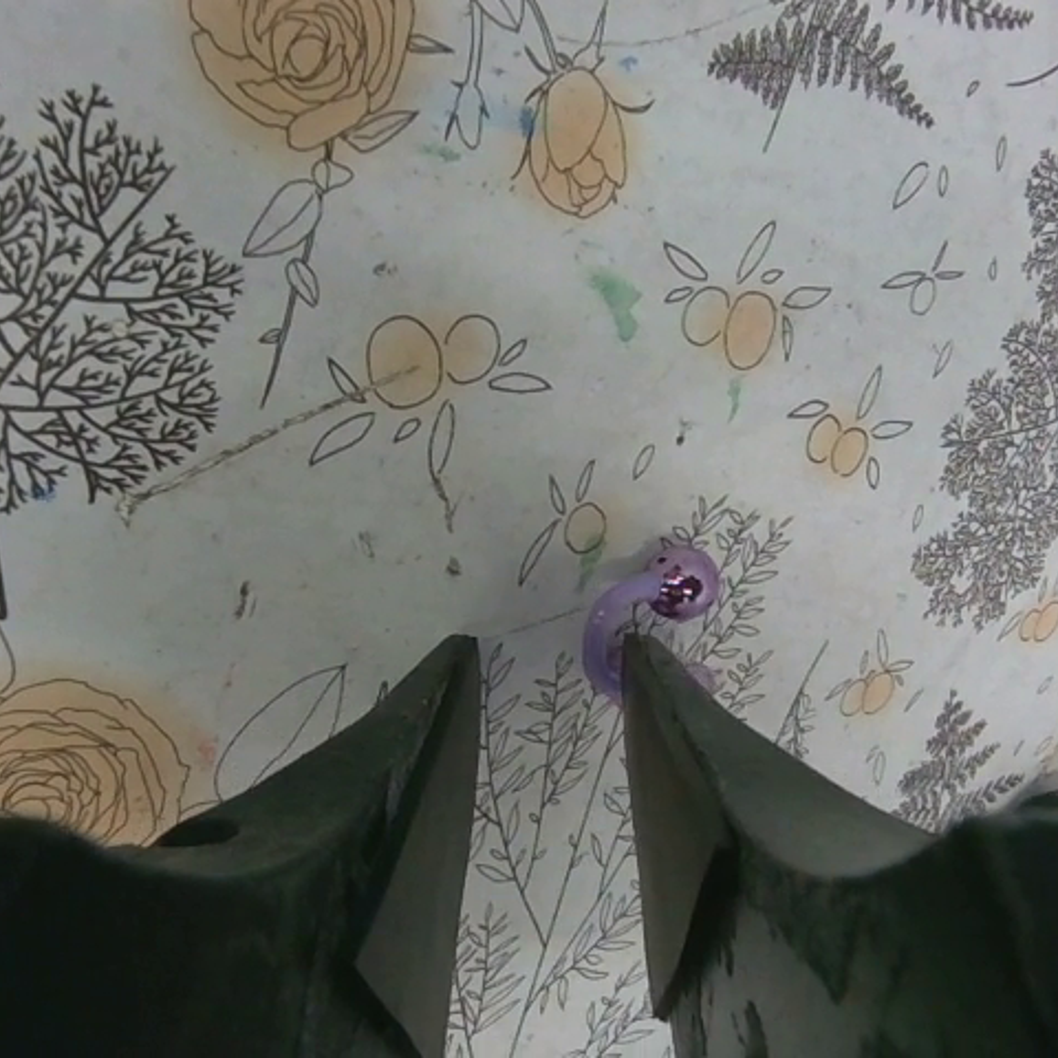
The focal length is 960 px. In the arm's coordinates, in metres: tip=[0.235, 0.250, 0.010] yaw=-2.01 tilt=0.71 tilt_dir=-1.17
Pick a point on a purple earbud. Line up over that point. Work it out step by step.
Purple earbud: at (677, 585)
Where the gripper would land: (522, 635)
Error right in the image ~ 0.030 m
Error up in the image ~ 0.003 m
Image right, in the arm's axes = (cos(yaw), sin(yaw)) = (cos(-2.01), sin(-2.01)) = (-0.425, -0.905)
Image up, in the arm's axes = (-sin(yaw), cos(yaw)) = (0.905, -0.425)
Move = error right * image right + error up * image up = 0.030 * (-0.425, -0.905) + 0.003 * (0.905, -0.425) = (-0.010, -0.028) m
Goal = tip + move = (0.235, 0.250) + (-0.010, -0.028) = (0.225, 0.222) m
Distance to move = sqrt((-0.010)**2 + (-0.028)**2) = 0.030 m
Lined up to begin with (within 0.02 m)? 0.030 >= 0.02, so no
